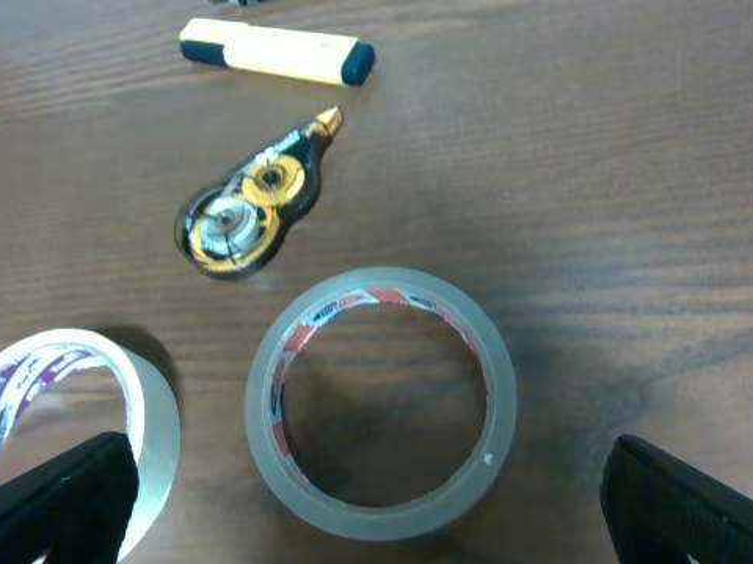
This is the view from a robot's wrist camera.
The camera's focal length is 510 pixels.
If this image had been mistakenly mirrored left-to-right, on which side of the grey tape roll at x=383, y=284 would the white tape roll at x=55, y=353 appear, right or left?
right
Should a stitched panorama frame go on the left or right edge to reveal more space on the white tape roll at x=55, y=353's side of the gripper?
left
